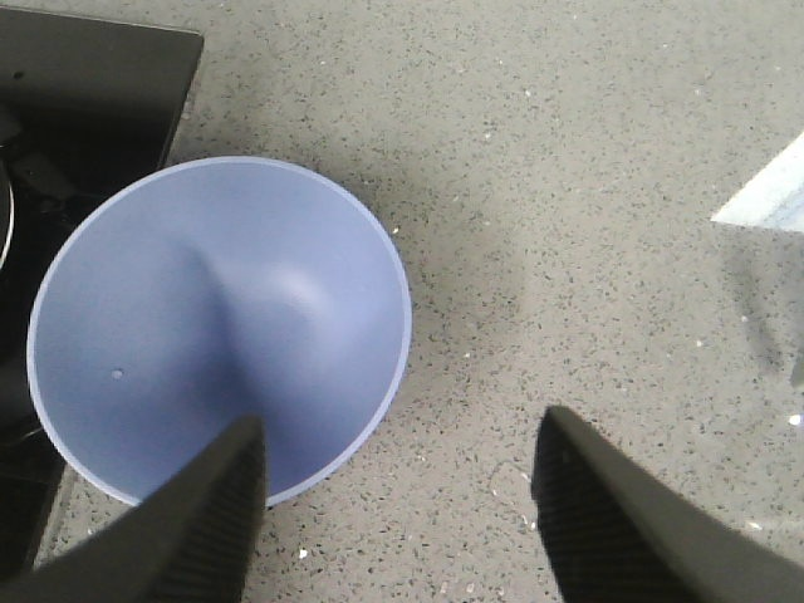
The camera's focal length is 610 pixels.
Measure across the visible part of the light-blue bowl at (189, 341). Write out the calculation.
Physical span ≈ 14.8 cm
Opposite edges: (29, 329), (411, 332)
Apparent span = √((411 - 29)² + (332 - 329)²) = 382 px
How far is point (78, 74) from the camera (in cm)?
37.1
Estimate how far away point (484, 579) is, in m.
0.28
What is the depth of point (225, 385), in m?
0.30
